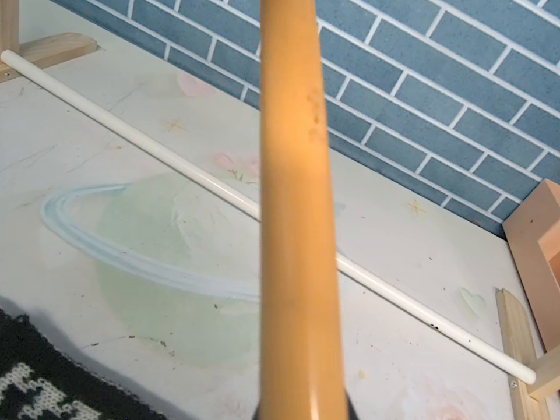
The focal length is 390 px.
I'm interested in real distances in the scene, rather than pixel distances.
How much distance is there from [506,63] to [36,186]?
1.737ft

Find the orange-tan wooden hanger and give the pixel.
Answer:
(292,174)

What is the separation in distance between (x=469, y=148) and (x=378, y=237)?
205mm

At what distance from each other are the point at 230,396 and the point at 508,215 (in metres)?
0.51

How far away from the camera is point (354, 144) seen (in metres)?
0.59

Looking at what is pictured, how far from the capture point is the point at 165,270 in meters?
0.33

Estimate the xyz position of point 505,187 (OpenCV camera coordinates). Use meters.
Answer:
(0.335, -0.032, 0.571)

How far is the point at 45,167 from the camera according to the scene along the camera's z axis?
1.157 ft

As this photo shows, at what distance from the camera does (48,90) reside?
412 millimetres

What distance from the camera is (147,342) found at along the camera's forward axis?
288 millimetres

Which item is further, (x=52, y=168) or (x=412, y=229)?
(x=412, y=229)

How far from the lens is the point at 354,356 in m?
0.35

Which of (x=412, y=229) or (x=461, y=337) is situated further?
(x=412, y=229)

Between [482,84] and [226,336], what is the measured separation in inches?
16.92

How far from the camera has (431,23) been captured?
0.47 meters

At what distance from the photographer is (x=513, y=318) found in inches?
17.81

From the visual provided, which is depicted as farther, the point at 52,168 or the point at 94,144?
the point at 94,144

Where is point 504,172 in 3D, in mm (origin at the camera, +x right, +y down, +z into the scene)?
(327, -52, 558)
